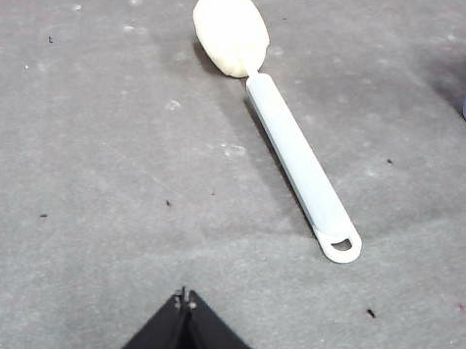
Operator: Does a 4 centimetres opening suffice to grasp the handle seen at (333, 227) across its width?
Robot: Yes.
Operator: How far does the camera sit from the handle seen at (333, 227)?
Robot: Roughly 23.6 centimetres from the viewpoint.
